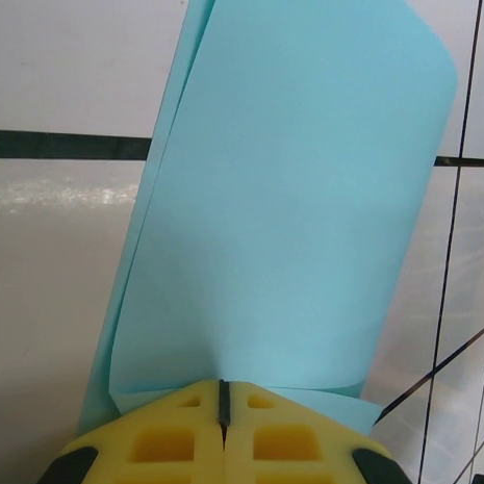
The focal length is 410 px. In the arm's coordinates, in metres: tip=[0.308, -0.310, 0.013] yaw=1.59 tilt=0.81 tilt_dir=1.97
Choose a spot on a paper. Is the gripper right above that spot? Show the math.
Paper: at (294, 208)
Where the gripper would land: (214, 396)
Error right in the image ≈ 0.026 m
Error up in the image ≈ 0.043 m
Image right, in the arm's axes = (cos(yaw), sin(yaw)) = (cos(1.59), sin(1.59)) = (-0.019, 1.000)
Image up, in the arm's axes = (-sin(yaw), cos(yaw)) = (-1.000, -0.019)
Move = error right × image right + error up × image up = 0.026 × (-0.019, 1.000) + 0.043 × (-1.000, -0.019) = (-0.043, 0.025) m
Target = tip + move = (0.308, -0.310) + (-0.043, 0.025) = (0.265, -0.285) m
Distance to move = √((-0.043)² + 0.025²) = 0.050 m
Lined up (within 0.02 m)? 0.050 ≥ 0.02, so no
